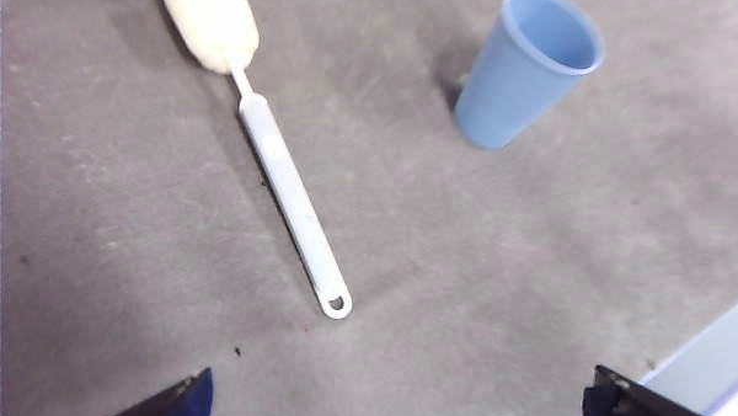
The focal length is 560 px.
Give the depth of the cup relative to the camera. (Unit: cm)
40.2 cm
